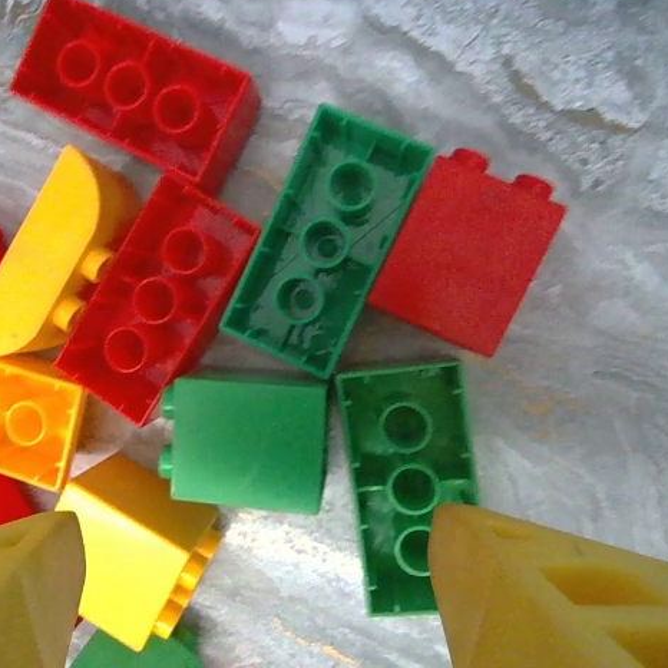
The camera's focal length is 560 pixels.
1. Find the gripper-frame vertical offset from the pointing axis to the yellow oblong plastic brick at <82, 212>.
The up/down offset of the yellow oblong plastic brick at <82, 212> from the tool axis, in the gripper's frame, is 3.6 centimetres up.
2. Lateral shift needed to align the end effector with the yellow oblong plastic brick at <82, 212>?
Something like 4.5 centimetres left.
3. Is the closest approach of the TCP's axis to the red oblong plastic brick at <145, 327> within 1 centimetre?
no
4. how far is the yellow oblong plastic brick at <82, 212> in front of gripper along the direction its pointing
The yellow oblong plastic brick at <82, 212> is 7.6 centimetres ahead.
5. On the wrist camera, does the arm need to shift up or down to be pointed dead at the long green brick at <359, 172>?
The gripper should go up.
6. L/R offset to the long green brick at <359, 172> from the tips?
2.7 centimetres right, approximately.
